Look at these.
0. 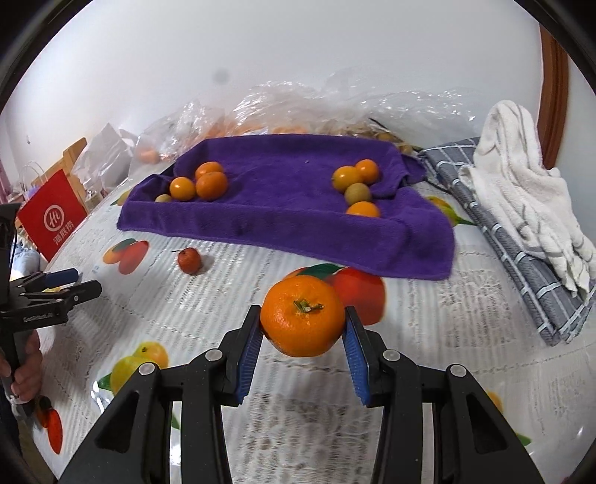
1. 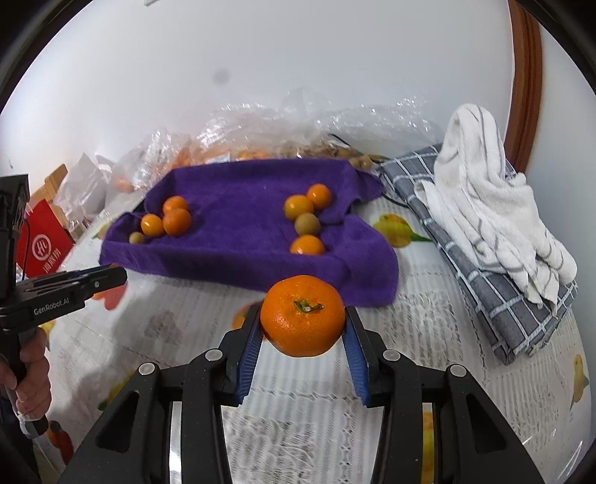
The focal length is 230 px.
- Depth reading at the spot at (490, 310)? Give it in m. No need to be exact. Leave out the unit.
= 0.15
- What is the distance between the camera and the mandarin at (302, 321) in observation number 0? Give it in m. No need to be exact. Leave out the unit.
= 0.10
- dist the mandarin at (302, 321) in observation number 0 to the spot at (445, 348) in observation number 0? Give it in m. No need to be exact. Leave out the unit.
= 0.11
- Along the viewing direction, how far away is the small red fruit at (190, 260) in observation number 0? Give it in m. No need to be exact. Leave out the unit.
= 0.18
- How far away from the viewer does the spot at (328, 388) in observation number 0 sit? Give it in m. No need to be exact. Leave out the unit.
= 0.12
